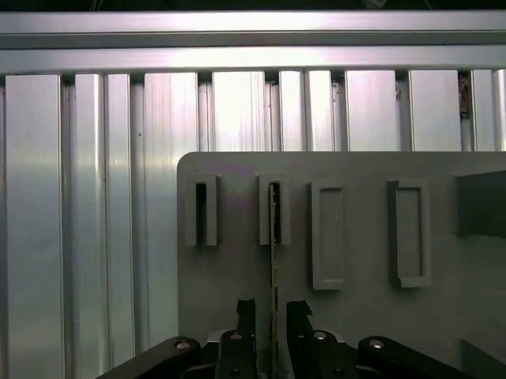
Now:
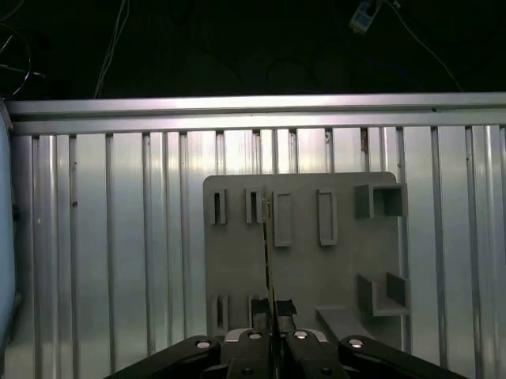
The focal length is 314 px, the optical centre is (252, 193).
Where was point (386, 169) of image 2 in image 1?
[502, 146]
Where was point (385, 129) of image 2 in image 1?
[501, 73]
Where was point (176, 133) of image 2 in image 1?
[125, 77]
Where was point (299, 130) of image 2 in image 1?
[349, 74]
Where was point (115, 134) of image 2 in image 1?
[8, 77]
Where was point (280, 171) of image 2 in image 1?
[315, 148]
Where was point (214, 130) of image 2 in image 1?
[195, 72]
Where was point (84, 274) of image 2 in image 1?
out of view
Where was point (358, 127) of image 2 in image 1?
[454, 69]
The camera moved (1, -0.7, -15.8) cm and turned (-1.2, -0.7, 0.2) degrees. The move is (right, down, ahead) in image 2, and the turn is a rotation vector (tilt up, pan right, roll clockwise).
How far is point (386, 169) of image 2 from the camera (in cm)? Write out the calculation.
In image 1: (502, 146)
Lens distortion: small
Without the rotation = (502, 146) rotated by (1.2, 0.7, -0.2) degrees = (509, 138)
Parallax in x = 509 − 386 = 123 px
Pixels from centre = 509 − 252 = 257 px
Depth = (focal length × move right − pixels from centre × move ahead) / parallax = (314 × 1 − 257 × (-15.8)) / 123 = (314 − (-4060.6)) / 123 = 4374.6 / 123 = 35.6 cm
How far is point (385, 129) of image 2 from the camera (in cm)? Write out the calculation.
In image 1: (501, 73)
Lens distortion: small
Without the rotation = (501, 73) rotated by (1.2, 0.7, -0.2) degrees = (509, 63)
Parallax in x = 509 − 385 = 124 px
Pixels from centre = 509 − 252 = 257 px
Depth = (focal length × move right − pixels from centre × move ahead) / parallax = (314 × 1 − 257 × (-15.8)) / 124 = (314 − (-4060.6)) / 124 = 4374.6 / 124 = 35.3 cm
